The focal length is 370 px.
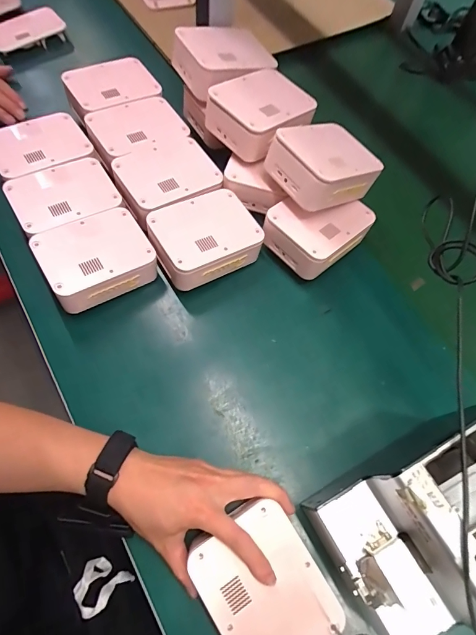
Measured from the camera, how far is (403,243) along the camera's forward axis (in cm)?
53.3

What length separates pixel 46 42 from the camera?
2.223 feet

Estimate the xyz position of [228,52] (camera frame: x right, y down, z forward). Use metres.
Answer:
(-0.013, -0.360, 0.523)

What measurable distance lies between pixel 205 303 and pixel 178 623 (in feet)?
1.128

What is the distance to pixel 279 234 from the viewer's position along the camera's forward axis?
47.5 cm

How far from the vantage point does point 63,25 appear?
27.45 inches

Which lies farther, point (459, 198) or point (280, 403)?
point (459, 198)

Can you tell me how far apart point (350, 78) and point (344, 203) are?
47.1 cm

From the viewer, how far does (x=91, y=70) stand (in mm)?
582

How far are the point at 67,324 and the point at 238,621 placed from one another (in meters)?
0.378

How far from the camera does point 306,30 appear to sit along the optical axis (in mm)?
728

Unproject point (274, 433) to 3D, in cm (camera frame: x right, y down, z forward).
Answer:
(4.2, 13.6, 42.7)

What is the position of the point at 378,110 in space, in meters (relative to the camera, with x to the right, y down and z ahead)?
(0.309, -0.454, 0.846)

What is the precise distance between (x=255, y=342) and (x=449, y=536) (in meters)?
0.279

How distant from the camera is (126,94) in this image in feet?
1.861

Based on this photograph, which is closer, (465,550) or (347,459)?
(465,550)

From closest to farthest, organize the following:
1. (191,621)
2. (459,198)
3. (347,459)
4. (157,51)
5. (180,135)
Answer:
(191,621) → (347,459) → (180,135) → (157,51) → (459,198)

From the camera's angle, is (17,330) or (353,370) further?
(17,330)

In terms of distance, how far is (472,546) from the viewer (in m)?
0.251

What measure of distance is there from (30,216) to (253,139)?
290 millimetres

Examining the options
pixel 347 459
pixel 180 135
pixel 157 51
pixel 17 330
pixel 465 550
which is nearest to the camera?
pixel 465 550

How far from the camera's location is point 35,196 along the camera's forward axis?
1.578ft

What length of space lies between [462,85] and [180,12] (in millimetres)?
548
